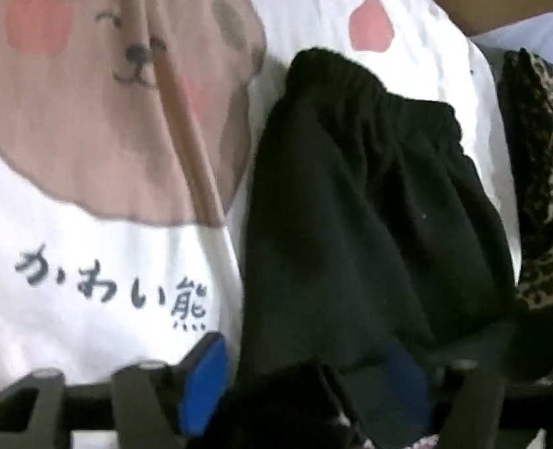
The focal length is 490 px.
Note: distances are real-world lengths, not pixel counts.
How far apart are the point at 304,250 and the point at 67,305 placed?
11.8 cm

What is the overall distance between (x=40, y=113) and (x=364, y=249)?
0.586ft

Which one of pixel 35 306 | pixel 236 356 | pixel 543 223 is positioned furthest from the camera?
pixel 543 223

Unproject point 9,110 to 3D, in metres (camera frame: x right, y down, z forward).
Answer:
(-0.113, -0.048, 0.179)

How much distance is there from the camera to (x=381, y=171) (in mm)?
274

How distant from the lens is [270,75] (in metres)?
0.285

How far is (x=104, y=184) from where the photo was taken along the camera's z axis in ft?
0.670

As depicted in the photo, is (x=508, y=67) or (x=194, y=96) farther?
(x=508, y=67)

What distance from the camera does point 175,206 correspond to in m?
0.225

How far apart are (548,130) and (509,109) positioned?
0.068 meters

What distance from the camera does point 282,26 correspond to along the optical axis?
0.301 metres

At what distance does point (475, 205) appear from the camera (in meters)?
0.319

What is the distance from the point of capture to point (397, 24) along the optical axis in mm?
398

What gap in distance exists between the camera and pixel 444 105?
31.1cm

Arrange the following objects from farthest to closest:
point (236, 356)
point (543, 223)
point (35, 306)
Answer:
point (543, 223) > point (236, 356) > point (35, 306)

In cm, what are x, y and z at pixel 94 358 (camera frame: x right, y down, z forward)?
(-7.5, 5.5, 18.6)

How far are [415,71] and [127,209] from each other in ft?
0.974

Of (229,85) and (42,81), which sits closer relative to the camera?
(42,81)

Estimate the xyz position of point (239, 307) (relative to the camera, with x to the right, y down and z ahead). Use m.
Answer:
(-0.018, 0.041, 0.237)

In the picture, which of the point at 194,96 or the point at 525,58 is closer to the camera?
the point at 194,96

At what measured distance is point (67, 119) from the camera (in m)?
0.196

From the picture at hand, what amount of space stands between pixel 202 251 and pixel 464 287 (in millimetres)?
194

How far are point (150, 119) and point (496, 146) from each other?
377mm
